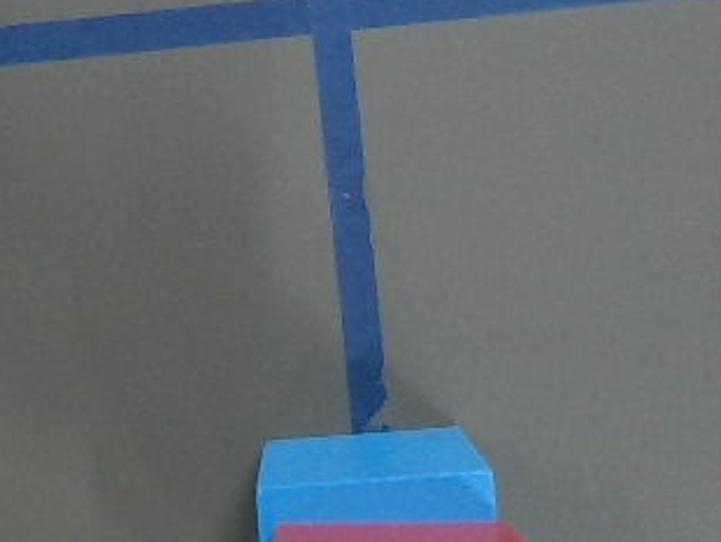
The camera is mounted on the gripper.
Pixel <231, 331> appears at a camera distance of 27cm.
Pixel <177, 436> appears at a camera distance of 27cm.
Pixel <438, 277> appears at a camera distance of 28cm.
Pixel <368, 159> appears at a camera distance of 27cm.
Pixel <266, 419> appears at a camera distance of 28cm.
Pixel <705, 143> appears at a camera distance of 28cm.
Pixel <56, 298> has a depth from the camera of 27cm.
